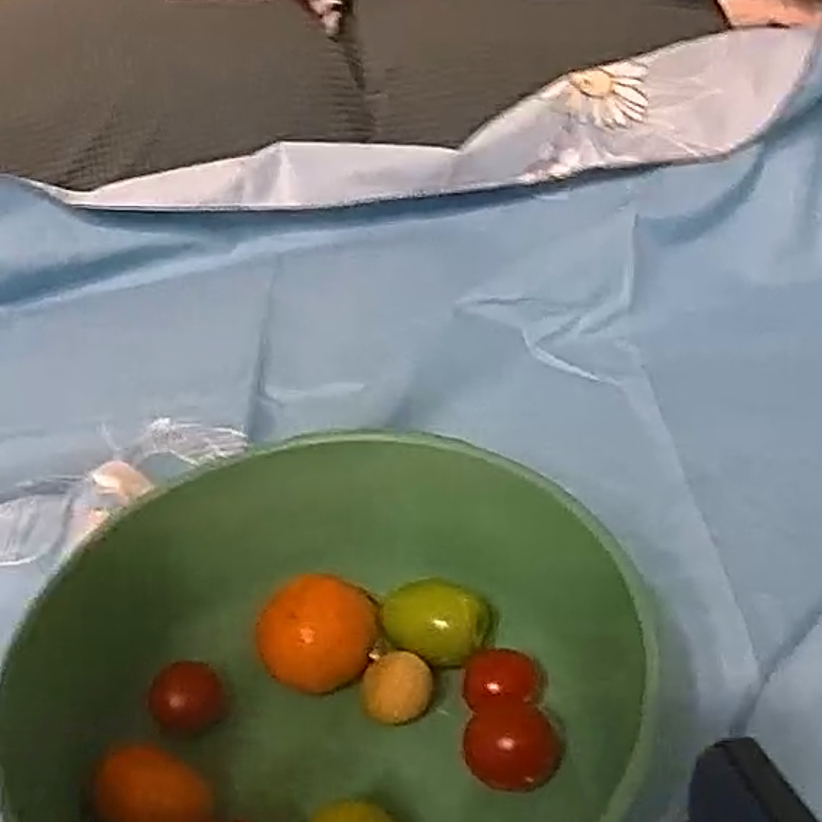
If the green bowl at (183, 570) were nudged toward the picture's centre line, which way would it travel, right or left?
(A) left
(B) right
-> B
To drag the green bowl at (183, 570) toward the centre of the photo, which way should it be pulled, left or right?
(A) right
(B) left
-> A
